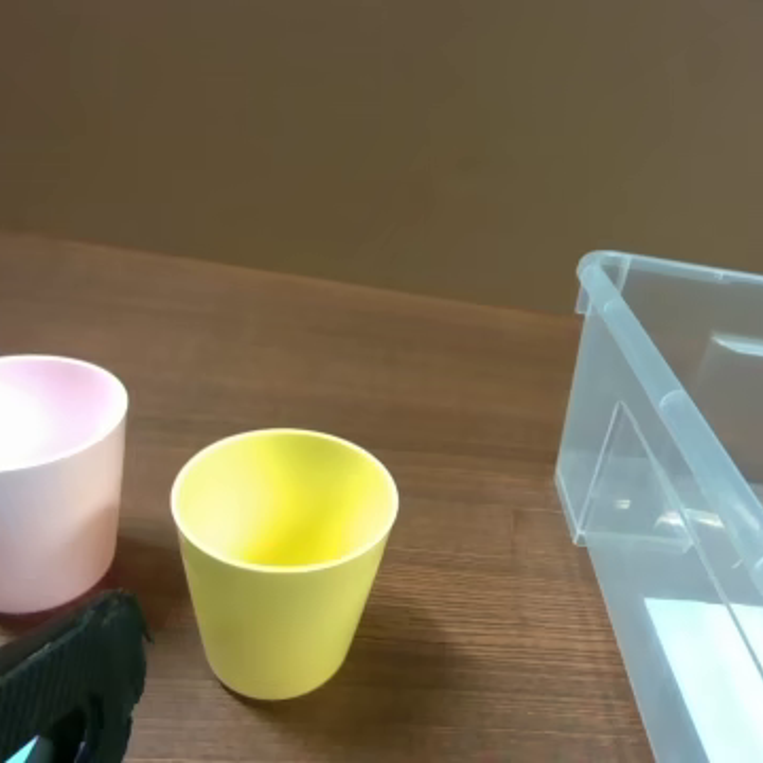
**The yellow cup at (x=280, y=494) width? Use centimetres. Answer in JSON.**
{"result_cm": 6.7}

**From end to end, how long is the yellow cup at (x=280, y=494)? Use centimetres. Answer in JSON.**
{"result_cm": 9.9}

